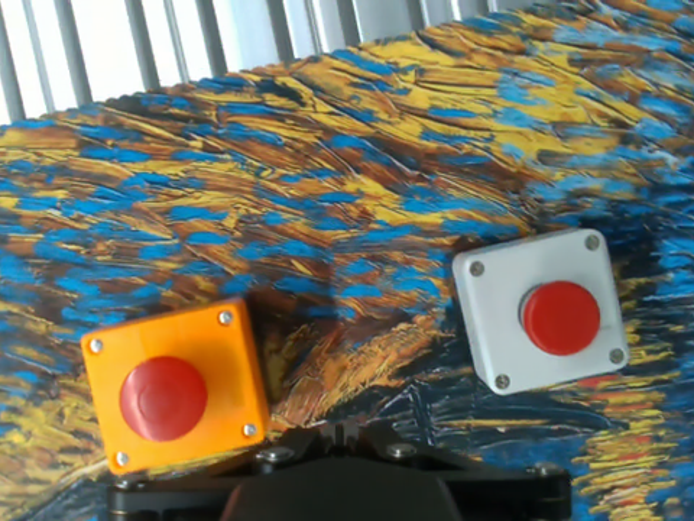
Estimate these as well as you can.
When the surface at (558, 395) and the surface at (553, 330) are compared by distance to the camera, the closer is the surface at (553, 330).
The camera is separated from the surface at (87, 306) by 38.6 cm.
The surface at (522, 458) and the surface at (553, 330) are 13.1 cm apart.
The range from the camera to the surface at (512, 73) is 38.4 cm.
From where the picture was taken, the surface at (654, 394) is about 39.4 cm away.
